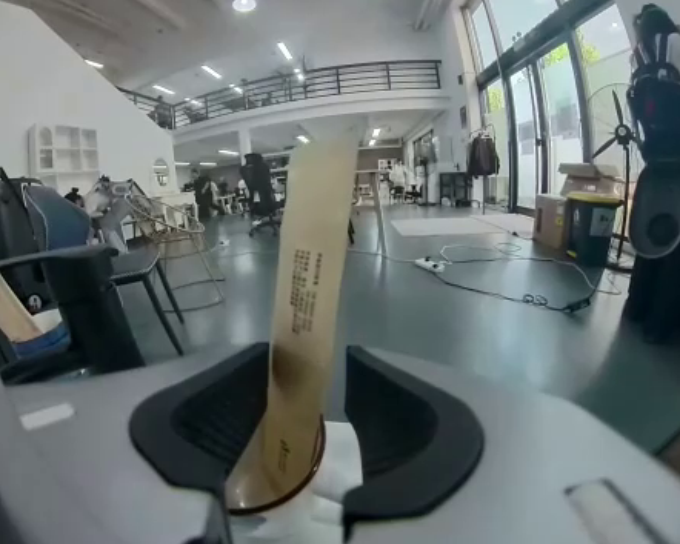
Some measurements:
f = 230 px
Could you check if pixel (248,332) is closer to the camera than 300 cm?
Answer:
yes
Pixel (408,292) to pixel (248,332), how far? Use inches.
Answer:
They're about 36.3 in apart.
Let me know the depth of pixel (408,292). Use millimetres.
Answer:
Roughly 1389 mm from the viewpoint.
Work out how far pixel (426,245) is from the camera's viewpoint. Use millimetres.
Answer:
That's 2271 mm.
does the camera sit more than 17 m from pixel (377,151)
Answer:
no
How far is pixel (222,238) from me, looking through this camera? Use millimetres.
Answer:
Somewhere near 3130 mm.
